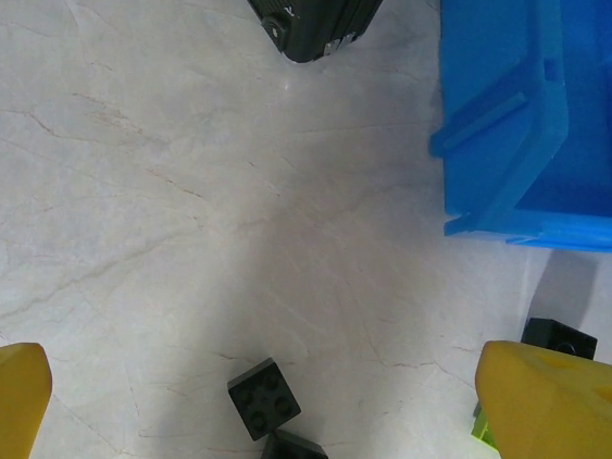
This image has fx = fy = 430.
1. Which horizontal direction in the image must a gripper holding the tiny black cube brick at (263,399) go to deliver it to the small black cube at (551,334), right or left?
Right
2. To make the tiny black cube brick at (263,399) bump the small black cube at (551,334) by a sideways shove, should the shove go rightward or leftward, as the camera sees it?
Rightward
